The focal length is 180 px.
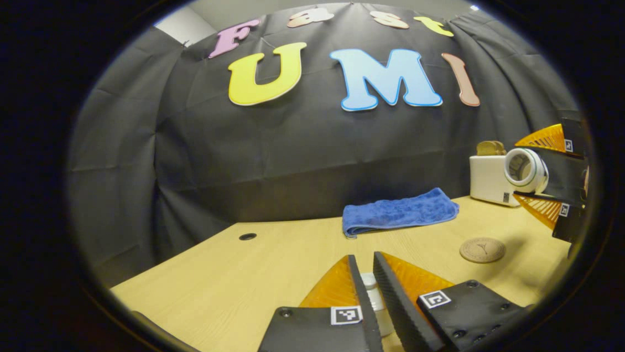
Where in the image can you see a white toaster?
[487, 179]

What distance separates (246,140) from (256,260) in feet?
1.501

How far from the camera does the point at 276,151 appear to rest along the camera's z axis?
586mm

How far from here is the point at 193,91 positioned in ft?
2.035

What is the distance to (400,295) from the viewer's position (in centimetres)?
6.3

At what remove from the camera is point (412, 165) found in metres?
0.519

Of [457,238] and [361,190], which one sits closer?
[457,238]

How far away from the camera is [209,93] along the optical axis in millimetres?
609

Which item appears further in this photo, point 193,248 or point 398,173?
point 398,173

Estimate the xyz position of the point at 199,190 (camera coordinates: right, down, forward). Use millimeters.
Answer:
(-481, 64, 629)

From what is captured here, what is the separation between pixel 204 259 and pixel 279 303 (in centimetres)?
26.0

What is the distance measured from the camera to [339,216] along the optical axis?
1.926 ft

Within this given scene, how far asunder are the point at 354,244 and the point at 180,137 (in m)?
0.839

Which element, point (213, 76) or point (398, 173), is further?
point (213, 76)

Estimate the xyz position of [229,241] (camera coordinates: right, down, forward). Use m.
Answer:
(-0.256, 0.221, 0.453)

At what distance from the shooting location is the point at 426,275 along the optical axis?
0.259 feet

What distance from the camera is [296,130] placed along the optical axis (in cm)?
57.2

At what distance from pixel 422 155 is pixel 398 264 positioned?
53.0cm

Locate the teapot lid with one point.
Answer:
(373, 296)
